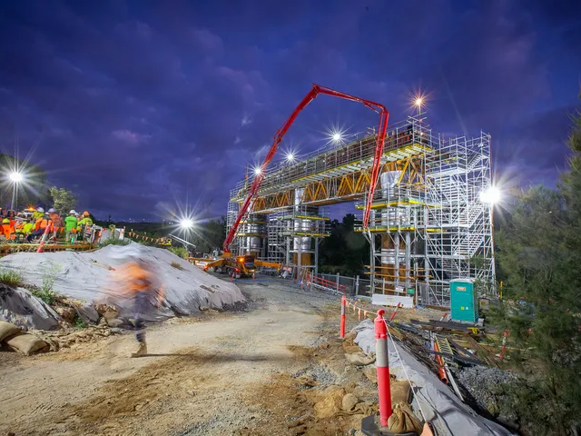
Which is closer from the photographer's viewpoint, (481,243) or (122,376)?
(122,376)

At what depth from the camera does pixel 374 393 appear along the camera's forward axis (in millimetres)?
4130

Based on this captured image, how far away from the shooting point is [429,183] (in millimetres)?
20974

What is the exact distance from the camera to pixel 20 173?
3719 cm

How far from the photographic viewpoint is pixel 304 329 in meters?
9.45

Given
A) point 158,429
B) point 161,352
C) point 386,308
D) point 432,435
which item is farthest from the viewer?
point 386,308

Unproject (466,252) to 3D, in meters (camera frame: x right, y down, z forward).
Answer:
(10.37, 2.07, 18.67)

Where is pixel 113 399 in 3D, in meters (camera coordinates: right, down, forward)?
(-2.30, 2.36, 4.07)

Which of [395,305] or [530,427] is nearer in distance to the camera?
[530,427]

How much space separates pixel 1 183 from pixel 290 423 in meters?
50.8

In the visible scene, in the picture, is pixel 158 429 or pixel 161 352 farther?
pixel 161 352

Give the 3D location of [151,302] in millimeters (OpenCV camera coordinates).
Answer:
(-4532, 2732, 10186)

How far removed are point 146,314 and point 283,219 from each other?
23.0 m

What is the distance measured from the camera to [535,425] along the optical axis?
4.68m

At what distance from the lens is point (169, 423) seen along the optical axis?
3451 millimetres

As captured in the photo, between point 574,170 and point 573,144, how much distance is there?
1.60ft

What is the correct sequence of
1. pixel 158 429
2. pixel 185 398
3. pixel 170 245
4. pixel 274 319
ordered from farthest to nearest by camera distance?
pixel 170 245, pixel 274 319, pixel 185 398, pixel 158 429

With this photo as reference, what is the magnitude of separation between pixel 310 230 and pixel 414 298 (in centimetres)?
1364

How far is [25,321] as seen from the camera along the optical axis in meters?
6.55

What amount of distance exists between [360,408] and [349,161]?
23827mm

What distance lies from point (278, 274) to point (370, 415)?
2881 centimetres

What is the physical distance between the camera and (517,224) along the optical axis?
4.81m

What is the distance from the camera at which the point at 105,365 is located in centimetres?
542
